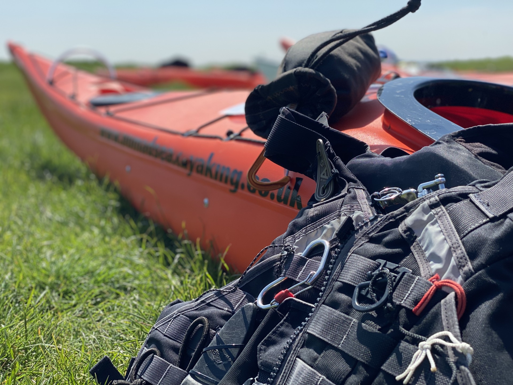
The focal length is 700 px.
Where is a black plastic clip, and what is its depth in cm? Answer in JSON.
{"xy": [378, 285], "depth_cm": 71.0}
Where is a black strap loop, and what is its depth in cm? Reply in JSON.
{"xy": [197, 348], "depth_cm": 79.9}
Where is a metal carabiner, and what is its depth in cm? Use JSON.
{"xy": [304, 282], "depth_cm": 75.9}
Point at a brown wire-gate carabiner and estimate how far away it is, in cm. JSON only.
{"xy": [264, 184], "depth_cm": 100.6}
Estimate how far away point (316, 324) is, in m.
0.719
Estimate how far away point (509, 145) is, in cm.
78.8
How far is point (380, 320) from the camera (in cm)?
69.7
